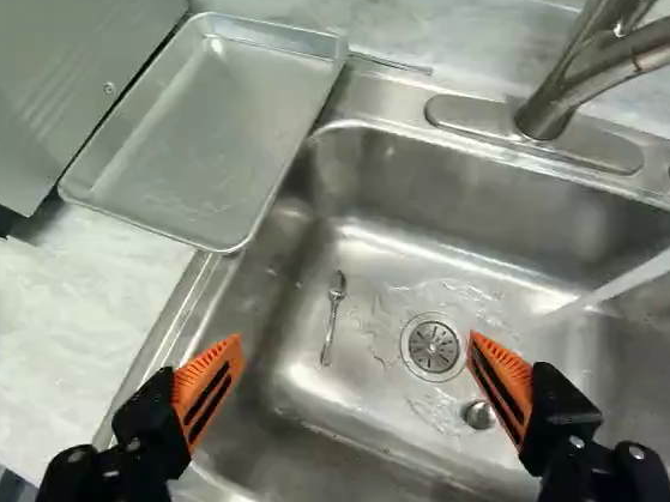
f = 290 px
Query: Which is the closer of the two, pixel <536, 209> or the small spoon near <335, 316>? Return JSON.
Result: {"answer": "pixel <536, 209>"}
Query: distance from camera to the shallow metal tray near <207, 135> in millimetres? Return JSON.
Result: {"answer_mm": 380}
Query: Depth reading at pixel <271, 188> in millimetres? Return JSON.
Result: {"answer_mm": 309}
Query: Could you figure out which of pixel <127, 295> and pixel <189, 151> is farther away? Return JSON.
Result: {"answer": "pixel <189, 151>"}
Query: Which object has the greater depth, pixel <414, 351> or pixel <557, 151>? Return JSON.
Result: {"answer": "pixel <414, 351>"}
